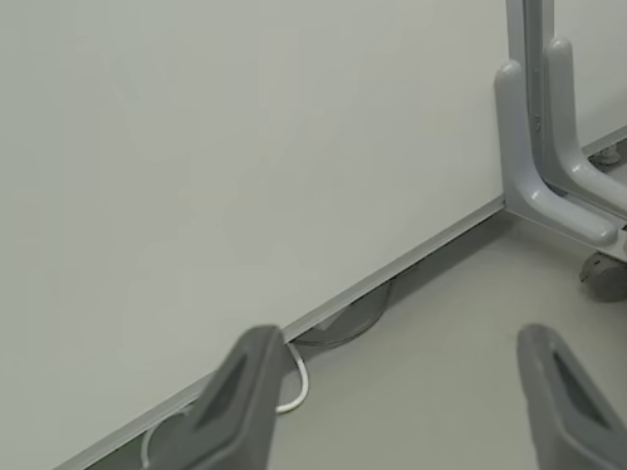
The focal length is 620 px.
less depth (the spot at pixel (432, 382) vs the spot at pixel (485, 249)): the spot at pixel (432, 382)
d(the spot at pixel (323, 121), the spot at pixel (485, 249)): 32.6 centimetres
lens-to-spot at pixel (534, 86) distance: 72.4 centimetres
